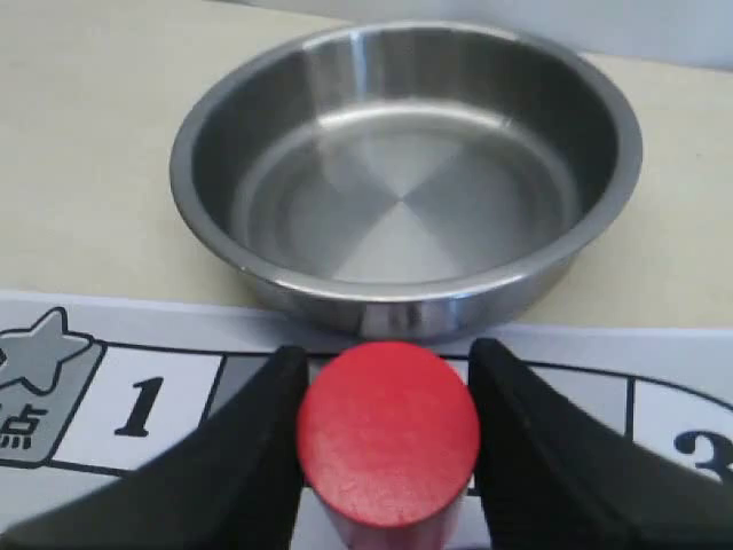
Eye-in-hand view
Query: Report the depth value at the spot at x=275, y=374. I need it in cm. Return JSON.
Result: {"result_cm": 10.1}
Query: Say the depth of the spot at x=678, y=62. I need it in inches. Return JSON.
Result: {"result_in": 12.7}
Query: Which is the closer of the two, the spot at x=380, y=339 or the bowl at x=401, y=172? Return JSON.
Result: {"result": "spot at x=380, y=339"}
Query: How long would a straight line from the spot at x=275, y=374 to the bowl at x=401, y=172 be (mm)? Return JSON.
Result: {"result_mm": 185}
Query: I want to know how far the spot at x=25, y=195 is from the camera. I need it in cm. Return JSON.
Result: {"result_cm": 28.2}
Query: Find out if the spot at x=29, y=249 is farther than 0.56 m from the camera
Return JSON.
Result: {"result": false}
